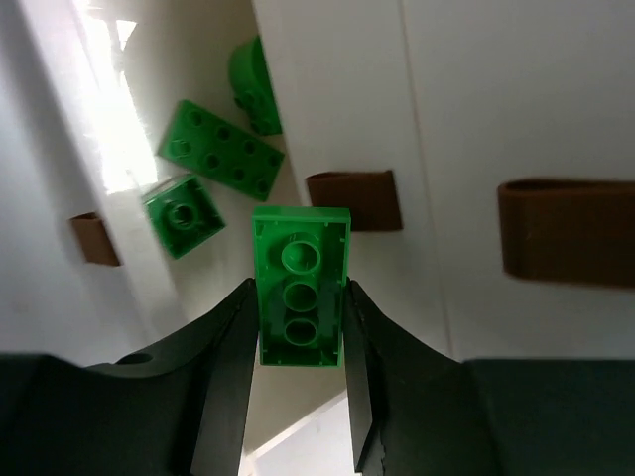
Q: To push the small bright-green studded plastic brick at 301,243 away from the green brick at 182,210, which side of the small bright-green studded plastic brick at 301,243 does my hand go on, right or left, from the camera's view?
A: left
Q: If this picture were rotated 90 degrees clockwise, which of the green brick at 182,210 or the dark green lego at 250,79 would be further left?
A: the green brick
Q: If the wrist camera rolled 180 degrees about its lens axis, on which side of the small bright-green studded plastic brick at 301,243 would the green brick at 182,210 appear, right or left?
A: right
Q: In image coordinates where y increases downward, which object has the bigger y value: the green brick at 182,210 or the dark green lego at 250,79?
A: the green brick
